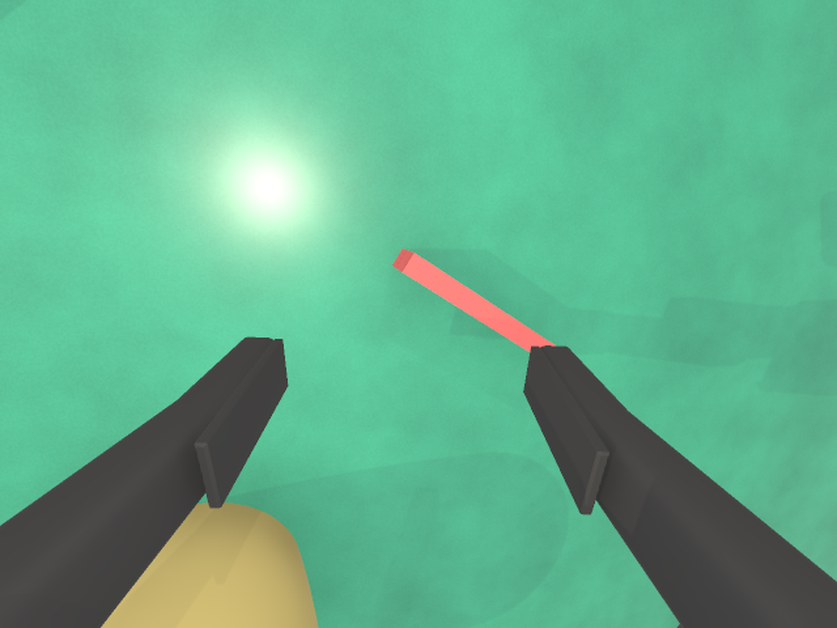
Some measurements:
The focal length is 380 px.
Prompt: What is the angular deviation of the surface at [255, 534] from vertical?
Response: 14°

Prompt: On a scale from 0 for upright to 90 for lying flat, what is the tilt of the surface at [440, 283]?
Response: 90°

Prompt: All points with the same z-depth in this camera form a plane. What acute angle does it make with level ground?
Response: 19°

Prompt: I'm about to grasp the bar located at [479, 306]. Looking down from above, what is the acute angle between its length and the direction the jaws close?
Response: 31°

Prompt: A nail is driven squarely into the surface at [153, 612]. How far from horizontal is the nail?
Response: 7°

